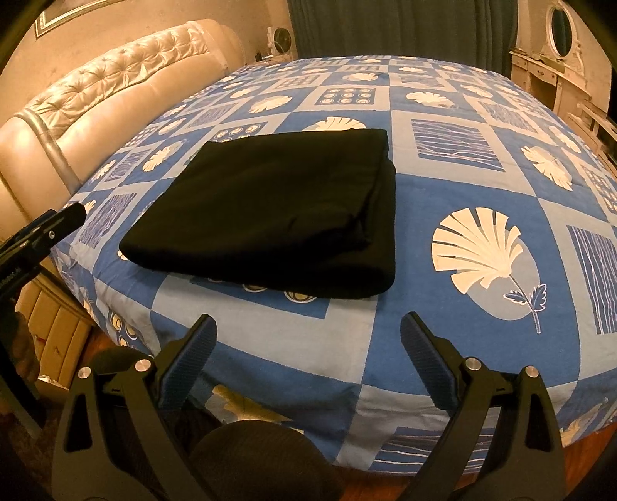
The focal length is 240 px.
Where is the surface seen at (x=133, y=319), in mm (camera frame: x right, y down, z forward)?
(-227, 93, 236)

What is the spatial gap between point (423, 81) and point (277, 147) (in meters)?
0.72

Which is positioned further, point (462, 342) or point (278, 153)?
point (278, 153)

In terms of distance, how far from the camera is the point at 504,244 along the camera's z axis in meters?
0.19

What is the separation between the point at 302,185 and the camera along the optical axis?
212mm

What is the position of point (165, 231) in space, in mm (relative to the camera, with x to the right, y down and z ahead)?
(-156, -18, 225)

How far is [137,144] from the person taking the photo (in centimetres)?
73.3

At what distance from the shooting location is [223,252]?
0.19 metres

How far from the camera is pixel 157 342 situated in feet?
0.73

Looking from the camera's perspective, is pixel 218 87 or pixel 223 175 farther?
pixel 218 87

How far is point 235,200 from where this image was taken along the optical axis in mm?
224

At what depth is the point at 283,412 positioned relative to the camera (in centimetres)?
17.1

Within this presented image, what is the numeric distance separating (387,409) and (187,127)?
88.3 cm

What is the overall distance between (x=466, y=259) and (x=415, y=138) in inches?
9.66

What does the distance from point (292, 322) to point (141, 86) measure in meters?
1.41

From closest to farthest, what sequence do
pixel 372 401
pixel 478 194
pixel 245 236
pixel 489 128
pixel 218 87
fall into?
pixel 372 401 → pixel 245 236 → pixel 478 194 → pixel 489 128 → pixel 218 87

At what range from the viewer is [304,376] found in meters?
0.16
